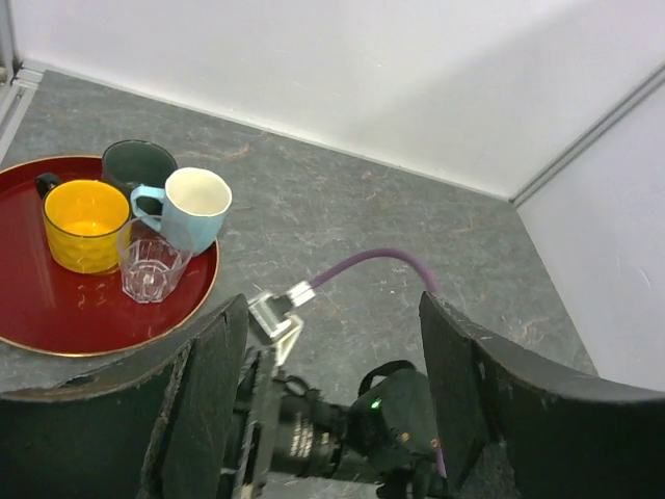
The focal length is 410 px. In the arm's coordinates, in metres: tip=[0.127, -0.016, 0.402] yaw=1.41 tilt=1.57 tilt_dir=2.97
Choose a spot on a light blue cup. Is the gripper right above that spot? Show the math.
Light blue cup: at (194, 197)
Where the gripper would land: (176, 484)
Gap right in the picture: about -0.065 m (measured in the arm's xy plane; from this camera angle, the point appears right of the landing spot)
Gap up in the picture: about 0.299 m
Picture right, in the arm's axes = (cos(yaw), sin(yaw)) = (cos(1.41), sin(1.41)) = (0.160, 0.987)
Picture up, in the arm's axes = (-sin(yaw), cos(yaw)) = (-0.987, 0.160)
Move = gap right * picture right + gap up * picture up = -0.065 * (0.160, 0.987) + 0.299 * (-0.987, 0.160) = (-0.306, -0.016) m
New position = tip + move = (0.127, -0.016) + (-0.306, -0.016) = (-0.179, -0.032) m
Length of the move = sqrt((-0.306)^2 + (-0.016)^2) = 0.306 m
Lined up (within 0.02 m)? 0.306 >= 0.02, so no
